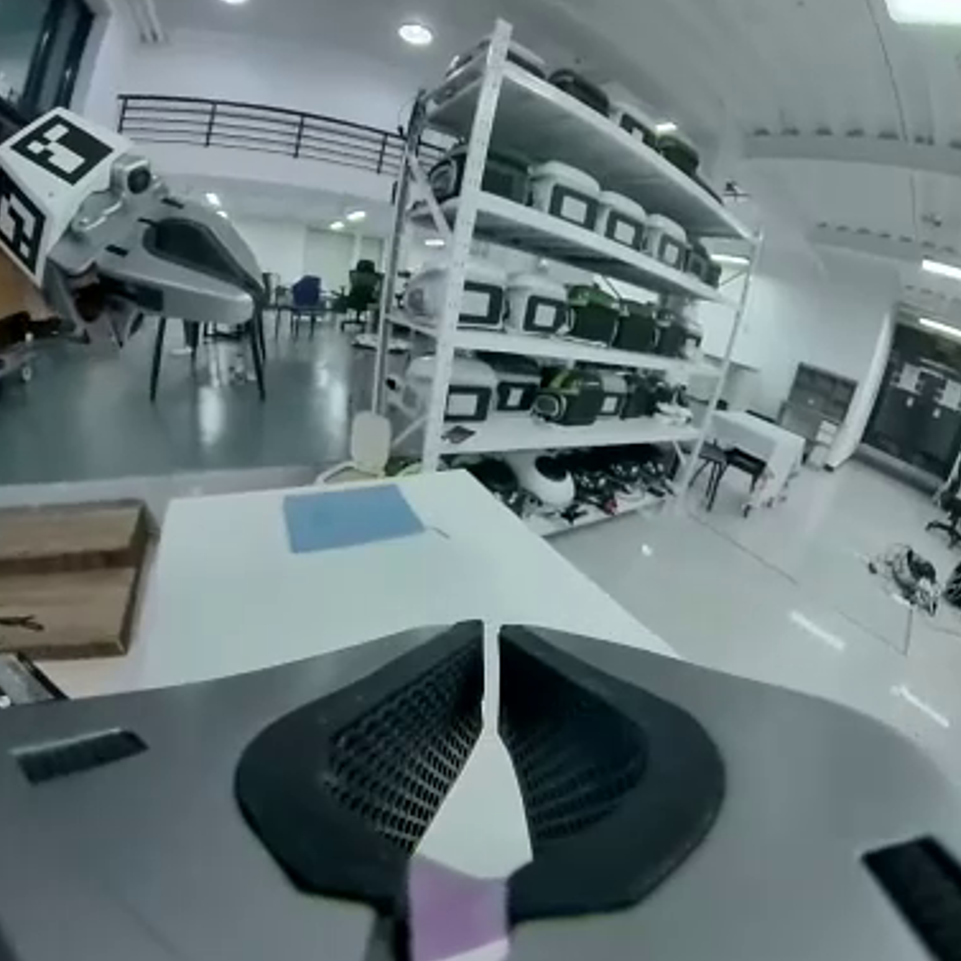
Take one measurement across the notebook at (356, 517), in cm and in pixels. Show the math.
Real size ≈ 21.5 cm
Edges: (287, 524), (413, 512)
Size in pixels = sqrt((413 - 287)^2 + (524 - 512)^2) = 127 px
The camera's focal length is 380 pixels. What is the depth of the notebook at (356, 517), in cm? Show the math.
Distance from the camera = focal length * real size / size in pixels = 380 * 21.5 / 127 = 64.3 cm
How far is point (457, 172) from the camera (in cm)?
109.6
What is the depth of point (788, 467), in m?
2.62
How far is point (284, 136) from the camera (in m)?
4.86
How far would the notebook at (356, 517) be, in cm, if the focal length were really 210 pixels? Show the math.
Distance from the camera = focal length * real size / size in pixels = 210 * 21.5 / 127 = 35.6 cm
